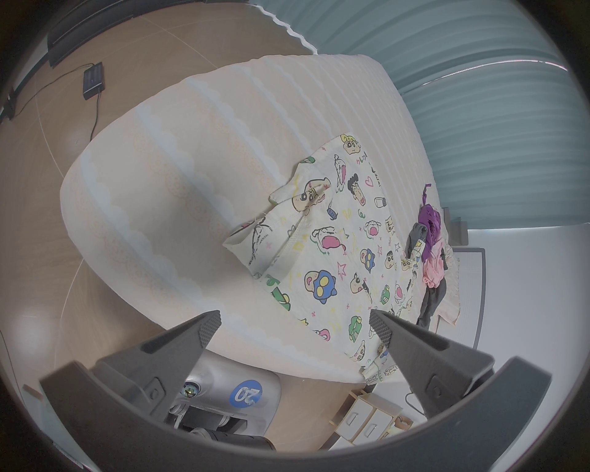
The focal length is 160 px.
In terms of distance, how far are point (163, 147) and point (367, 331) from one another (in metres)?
0.409

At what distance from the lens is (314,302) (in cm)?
19.4

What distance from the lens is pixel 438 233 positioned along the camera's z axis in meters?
0.550

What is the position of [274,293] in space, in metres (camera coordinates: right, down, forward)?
(-0.021, 0.061, 0.162)

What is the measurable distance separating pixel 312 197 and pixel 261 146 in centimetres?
8.5

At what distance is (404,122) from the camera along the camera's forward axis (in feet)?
1.976

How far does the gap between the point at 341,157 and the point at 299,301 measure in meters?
0.230

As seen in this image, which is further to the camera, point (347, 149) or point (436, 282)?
point (436, 282)

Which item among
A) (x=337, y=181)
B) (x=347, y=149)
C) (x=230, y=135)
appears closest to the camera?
(x=230, y=135)

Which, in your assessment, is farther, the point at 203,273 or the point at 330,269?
the point at 330,269

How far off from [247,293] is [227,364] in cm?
8.8

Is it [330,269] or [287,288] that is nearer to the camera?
[287,288]

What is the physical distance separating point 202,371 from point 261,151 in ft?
0.827

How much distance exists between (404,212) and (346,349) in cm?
41.8

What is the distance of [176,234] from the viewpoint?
0.118 m

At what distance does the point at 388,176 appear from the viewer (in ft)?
1.232

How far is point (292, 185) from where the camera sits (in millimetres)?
178

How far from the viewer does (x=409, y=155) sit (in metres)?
0.550

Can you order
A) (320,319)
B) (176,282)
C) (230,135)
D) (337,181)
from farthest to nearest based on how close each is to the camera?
(337,181)
(320,319)
(230,135)
(176,282)

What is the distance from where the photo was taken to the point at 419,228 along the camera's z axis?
0.486m

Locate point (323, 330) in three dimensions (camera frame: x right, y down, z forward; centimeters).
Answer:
(4.1, 13.4, 20.5)

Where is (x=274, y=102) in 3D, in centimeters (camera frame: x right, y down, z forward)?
(-2.9, -18.9, 18.4)

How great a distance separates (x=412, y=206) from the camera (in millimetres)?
494
